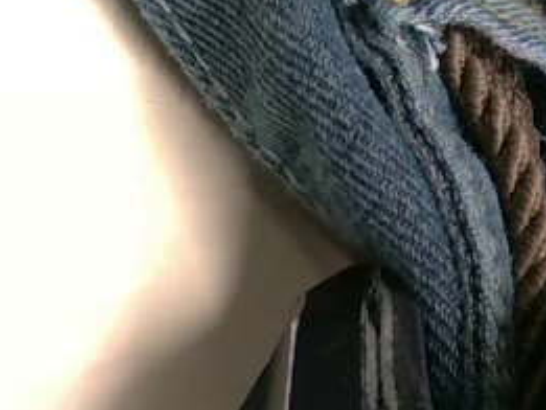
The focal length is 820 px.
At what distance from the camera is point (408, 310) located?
7.8cm

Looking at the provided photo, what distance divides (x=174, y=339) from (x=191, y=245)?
0.01m

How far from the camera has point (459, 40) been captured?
85 millimetres

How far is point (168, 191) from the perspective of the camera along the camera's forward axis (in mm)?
100

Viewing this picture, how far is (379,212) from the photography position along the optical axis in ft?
0.26

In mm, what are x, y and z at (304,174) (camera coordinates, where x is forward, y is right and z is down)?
(87, 3, -3)

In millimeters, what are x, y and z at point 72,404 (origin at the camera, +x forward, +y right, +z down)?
(89, -21, 21)

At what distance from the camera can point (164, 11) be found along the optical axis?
0.300ft

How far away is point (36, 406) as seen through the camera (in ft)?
0.29

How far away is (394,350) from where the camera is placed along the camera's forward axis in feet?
0.24

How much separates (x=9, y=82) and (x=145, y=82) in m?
0.01

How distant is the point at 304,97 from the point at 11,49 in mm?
36

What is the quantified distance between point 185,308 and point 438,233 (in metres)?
0.03

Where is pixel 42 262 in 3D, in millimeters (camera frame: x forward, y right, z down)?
(93, -24, 6)

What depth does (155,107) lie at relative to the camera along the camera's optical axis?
103 mm

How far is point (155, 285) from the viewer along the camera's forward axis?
0.315 ft

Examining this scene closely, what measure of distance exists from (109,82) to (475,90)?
44 mm
